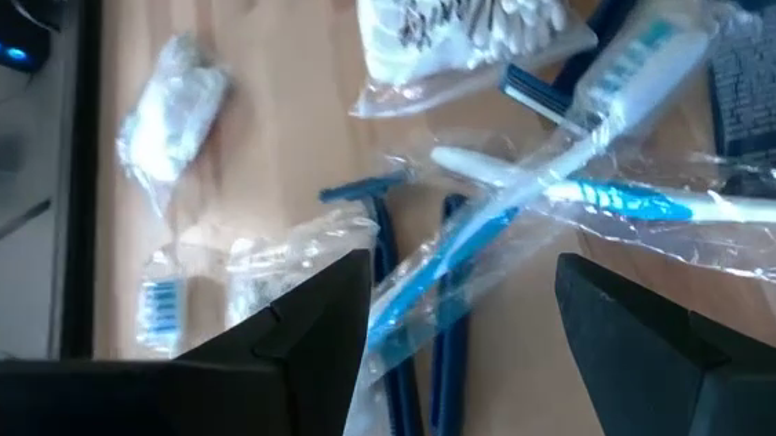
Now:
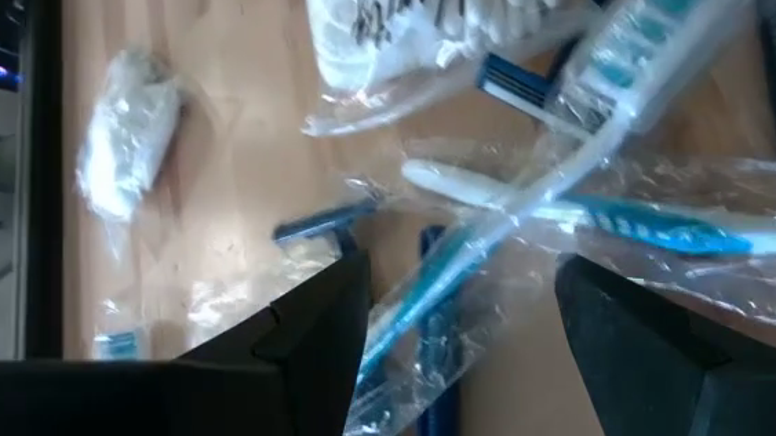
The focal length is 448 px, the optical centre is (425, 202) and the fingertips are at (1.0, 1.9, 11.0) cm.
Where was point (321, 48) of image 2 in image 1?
[369, 47]
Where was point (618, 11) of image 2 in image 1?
[615, 43]
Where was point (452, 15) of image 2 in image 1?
[481, 30]
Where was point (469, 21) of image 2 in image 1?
[494, 35]
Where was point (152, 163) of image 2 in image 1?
[199, 136]
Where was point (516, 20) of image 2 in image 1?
[530, 37]
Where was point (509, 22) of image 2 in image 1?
[525, 39]
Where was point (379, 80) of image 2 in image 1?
[417, 76]
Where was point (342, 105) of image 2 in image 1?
[383, 94]
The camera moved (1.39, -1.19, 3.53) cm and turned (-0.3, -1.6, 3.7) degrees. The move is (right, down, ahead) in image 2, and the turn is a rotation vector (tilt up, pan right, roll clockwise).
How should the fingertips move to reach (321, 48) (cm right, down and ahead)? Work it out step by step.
Match in image 1: (369, 47)
Lens distortion: small
With the camera's turn undone = (369, 47) rotated by (0.3, 1.6, -3.7) degrees = (372, 48)
Parallax in x = 372 - 321 = 51 px
Pixels from centre = 372 - 425 = -53 px
Depth = (focal length * move right - pixels from centre * move ahead) / parallax = (448 * 1.39 - (-53) * 3.53) / 51 = (622.72 - (-187.09)) / 51 = 809.81 / 51 = 15.9 cm
Right of the camera = (x - centre x) * depth / focal length = (321 - 425) * 15.9 / 448 = -3.7 cm
Down from the camera = (y - centre y) * depth / focal length = (48 - 202) * 15.9 / 448 = -5.5 cm
From the fingertips = (right, down, depth) - fingertips = (-3.7, -5.5, 15.9) - (1.0, 1.9, 11.0) = (-4.7, -7.4, 4.9) cm
If I closed now, would that point be between the fingertips? no
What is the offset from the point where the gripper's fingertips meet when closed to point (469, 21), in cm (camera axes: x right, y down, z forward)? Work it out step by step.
Match in image 1: (494, 35)
Lens distortion: small
With the camera's turn undone = (494, 35) rotated by (0.3, 1.6, -3.7) degrees = (496, 27)
Parallax in x = 496 - 469 = 27 px
Pixels from centre = 496 - 425 = 71 px
Depth = (focal length * move right - pixels from centre * move ahead) / parallax = (448 * 1.39 - 71 * 3.53) / 27 = (622.72 - 250.63) / 27 = 372.09 / 27 = 13.8 cm
Right of the camera = (x - centre x) * depth / focal length = (469 - 425) * 13.8 / 448 = 1.4 cm
Down from the camera = (y - centre y) * depth / focal length = (21 - 202) * 13.8 / 448 = -5.6 cm
From the fingertips = (right, down, depth) - fingertips = (1.4, -5.6, 13.8) - (1.0, 1.9, 11.0) = (0.4, -7.5, 2.8) cm
If I closed now, would that point be between the fingertips? no
